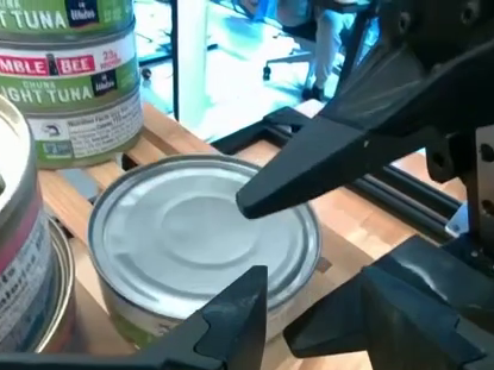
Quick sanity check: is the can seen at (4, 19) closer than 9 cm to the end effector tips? No
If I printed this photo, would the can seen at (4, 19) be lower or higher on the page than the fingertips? Higher
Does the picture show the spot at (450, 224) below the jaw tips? No
